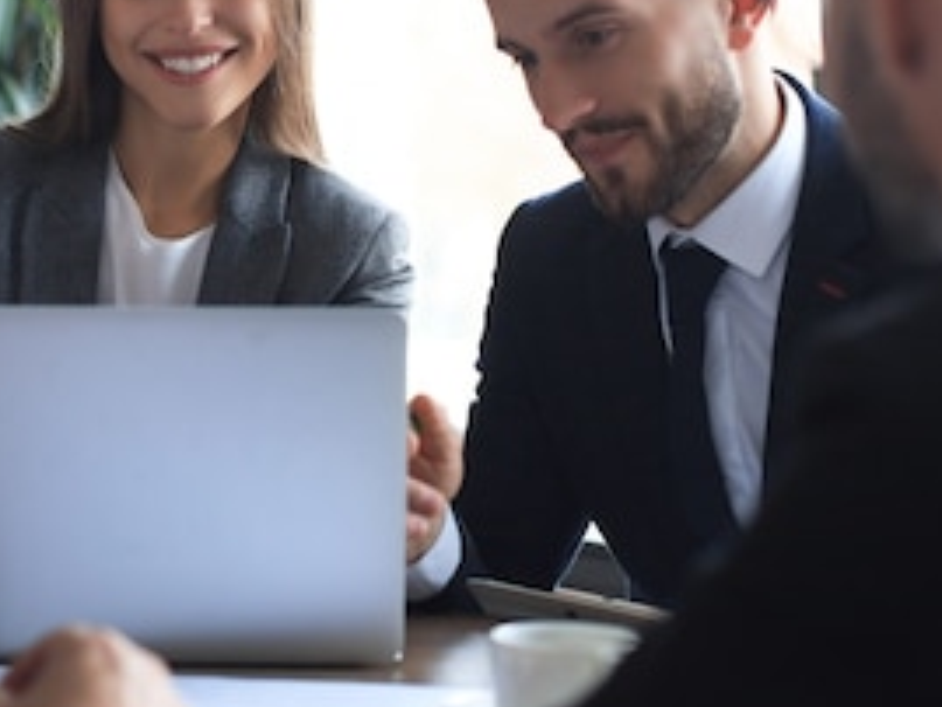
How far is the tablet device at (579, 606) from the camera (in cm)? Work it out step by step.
Edge pixels: (468, 591), (667, 616)
Real size ≈ 15.7 cm
Apparent size = √((667 − 468)² + (616 − 591)²) = 201 px
Focal length ≈ 2580 px
Depth = focal length × real size / apparent size = 2580 × 15.7 / 201 = 201.5 cm
